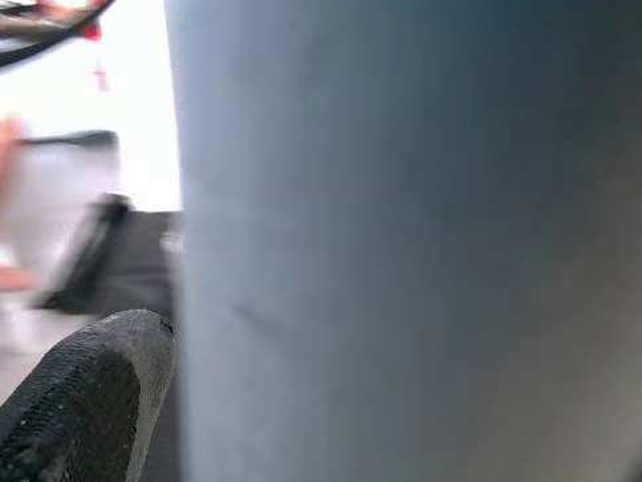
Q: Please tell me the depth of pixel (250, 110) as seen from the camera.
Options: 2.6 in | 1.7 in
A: 1.7 in
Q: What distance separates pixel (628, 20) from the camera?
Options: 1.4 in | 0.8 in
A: 1.4 in
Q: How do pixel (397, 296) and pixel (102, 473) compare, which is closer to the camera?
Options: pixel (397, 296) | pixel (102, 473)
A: pixel (397, 296)
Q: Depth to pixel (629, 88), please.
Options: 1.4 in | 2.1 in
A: 1.4 in
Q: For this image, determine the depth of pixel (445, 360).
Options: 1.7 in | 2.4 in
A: 1.7 in
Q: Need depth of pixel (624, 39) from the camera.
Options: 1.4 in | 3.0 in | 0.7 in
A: 1.4 in
